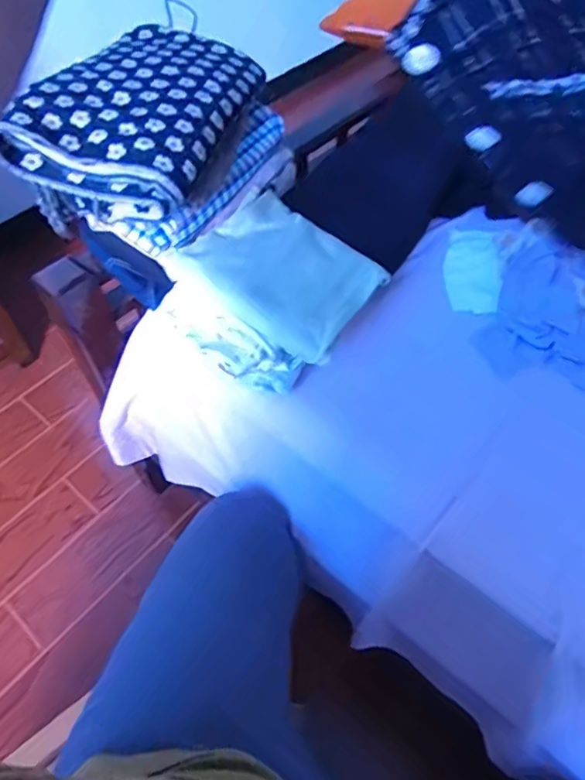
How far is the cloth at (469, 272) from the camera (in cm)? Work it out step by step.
Edge pixels: (473, 230), (474, 314)
Real size ~ 12.4 cm
Apparent size = sqrt((474 - 473)**2 + (314 - 230)**2) = 84 px
Focal length ~ 530 px
Distance from the camera = focal length * real size / apparent size = 530 * 12.4 / 84 = 78.2 cm
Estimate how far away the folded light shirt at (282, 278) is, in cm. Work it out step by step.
Edge pixels: (177, 251), (324, 356)
Real size ~ 22.2 cm
Apparent size = sqrt((324 - 177)**2 + (356 - 251)**2) = 181 px
Distance from the camera = focal length * real size / apparent size = 530 * 22.2 / 181 = 65.0 cm
